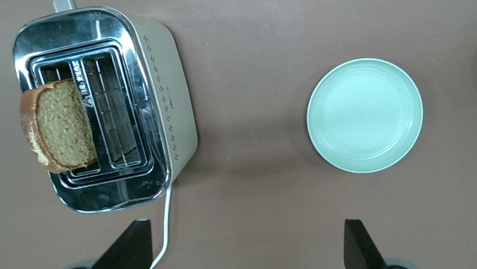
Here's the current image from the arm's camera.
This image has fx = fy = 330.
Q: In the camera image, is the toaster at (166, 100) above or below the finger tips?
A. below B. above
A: B. above
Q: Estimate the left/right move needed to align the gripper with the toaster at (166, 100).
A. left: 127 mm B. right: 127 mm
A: A. left: 127 mm
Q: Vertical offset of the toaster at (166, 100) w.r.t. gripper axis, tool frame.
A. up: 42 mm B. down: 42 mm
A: A. up: 42 mm
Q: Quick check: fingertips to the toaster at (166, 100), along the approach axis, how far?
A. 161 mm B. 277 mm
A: B. 277 mm
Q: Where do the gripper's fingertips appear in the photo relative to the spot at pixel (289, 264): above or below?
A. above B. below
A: A. above
